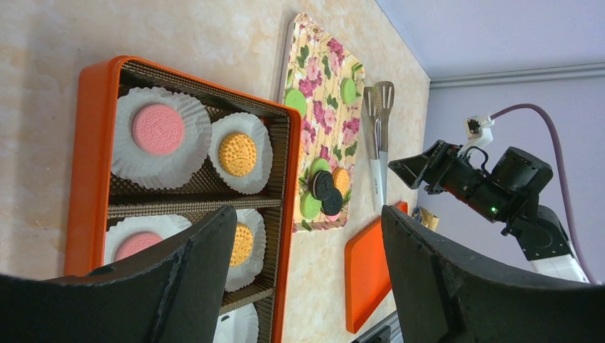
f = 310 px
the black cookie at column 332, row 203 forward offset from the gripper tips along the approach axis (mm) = 203
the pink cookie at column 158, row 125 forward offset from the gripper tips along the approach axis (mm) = 121
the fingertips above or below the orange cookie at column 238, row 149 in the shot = below
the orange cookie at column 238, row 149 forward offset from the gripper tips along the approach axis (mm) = 155
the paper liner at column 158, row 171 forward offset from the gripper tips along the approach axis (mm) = 94
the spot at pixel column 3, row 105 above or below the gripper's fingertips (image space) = above
